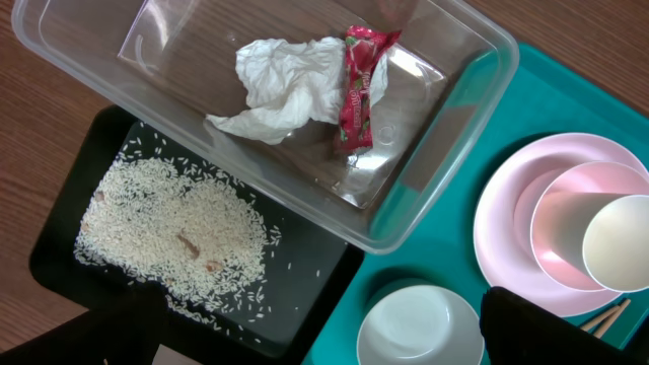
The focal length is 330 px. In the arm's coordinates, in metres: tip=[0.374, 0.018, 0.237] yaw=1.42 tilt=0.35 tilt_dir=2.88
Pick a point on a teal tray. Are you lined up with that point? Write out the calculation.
Teal tray: at (553, 102)
Spot straight below the gripper: (316, 206)
Error right in the image ≈ 0.239 m
Error up in the image ≈ 0.092 m
Image right, in the arm's axes = (cos(yaw), sin(yaw)) = (cos(1.42), sin(1.42)) = (0.150, 0.989)
Image up, in the arm's axes = (-sin(yaw), cos(yaw)) = (-0.989, 0.150)
Move = error right × image right + error up × image up = 0.239 × (0.150, 0.989) + 0.092 × (-0.989, 0.150) = (-0.055, 0.250) m
Goal = tip + move = (0.374, 0.018) + (-0.055, 0.250) = (0.319, 0.268) m
Length of the move = √((-0.055)² + 0.250²) = 0.256 m
Lined up (within 0.02 m)? 0.256 ≥ 0.02, so no
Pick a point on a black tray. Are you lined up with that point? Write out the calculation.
Black tray: at (311, 248)
Spot straight below the gripper: (316, 206)
Error right in the image ≈ -0.003 m
Error up in the image ≈ -0.059 m
Image right, in the arm's axes = (cos(yaw), sin(yaw)) = (cos(1.42), sin(1.42)) = (0.150, 0.989)
Image up, in the arm's axes = (-sin(yaw), cos(yaw)) = (-0.989, 0.150)
Move = error right × image right + error up × image up = -0.003 × (0.150, 0.989) + (-0.059) × (-0.989, 0.150) = (0.058, -0.012) m
Goal = tip + move = (0.374, 0.018) + (0.058, -0.012) = (0.432, 0.006) m
Length of the move = √(0.058² + (-0.012)²) = 0.059 m
Lined up (within 0.02 m)? 0.059 ≥ 0.02, so no
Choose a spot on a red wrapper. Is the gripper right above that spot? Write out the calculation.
Red wrapper: at (368, 42)
Spot straight below the gripper: (316, 206)
Error right in the image ≈ 0.048 m
Error up in the image ≈ 0.140 m
Image right, in the arm's axes = (cos(yaw), sin(yaw)) = (cos(1.42), sin(1.42)) = (0.150, 0.989)
Image up, in the arm's axes = (-sin(yaw), cos(yaw)) = (-0.989, 0.150)
Move = error right × image right + error up × image up = 0.048 × (0.150, 0.989) + 0.140 × (-0.989, 0.150) = (-0.131, 0.068) m
Goal = tip + move = (0.374, 0.018) + (-0.131, 0.068) = (0.243, 0.086) m
Length of the move = √((-0.131)² + 0.068²) = 0.148 m
Lined up (within 0.02 m)? 0.148 ≥ 0.02, so no
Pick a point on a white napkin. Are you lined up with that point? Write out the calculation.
White napkin: at (291, 74)
Spot straight below the gripper: (316, 206)
Error right in the image ≈ -0.020 m
Error up in the image ≈ 0.108 m
Image right, in the arm's axes = (cos(yaw), sin(yaw)) = (cos(1.42), sin(1.42)) = (0.150, 0.989)
Image up, in the arm's axes = (-sin(yaw), cos(yaw)) = (-0.989, 0.150)
Move = error right × image right + error up × image up = -0.020 × (0.150, 0.989) + 0.108 × (-0.989, 0.150) = (-0.110, -0.004) m
Goal = tip + move = (0.374, 0.018) + (-0.110, -0.004) = (0.264, 0.014) m
Length of the move = √((-0.110)² + (-0.004)²) = 0.110 m
Lined up (within 0.02 m)? 0.110 ≥ 0.02, so no
